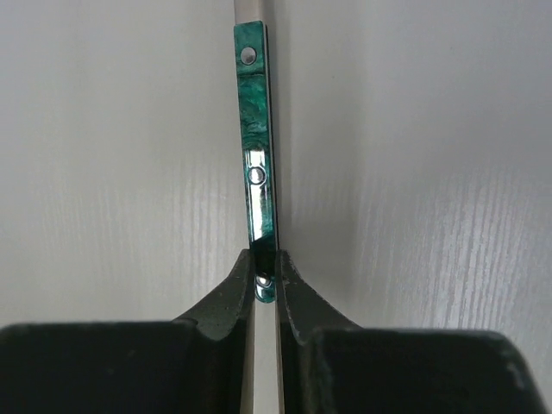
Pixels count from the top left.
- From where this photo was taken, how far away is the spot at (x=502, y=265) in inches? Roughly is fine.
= 5
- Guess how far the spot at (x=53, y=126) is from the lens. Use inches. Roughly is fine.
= 7
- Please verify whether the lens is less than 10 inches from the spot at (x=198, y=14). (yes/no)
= yes
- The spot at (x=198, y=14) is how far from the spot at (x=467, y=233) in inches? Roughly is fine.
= 5
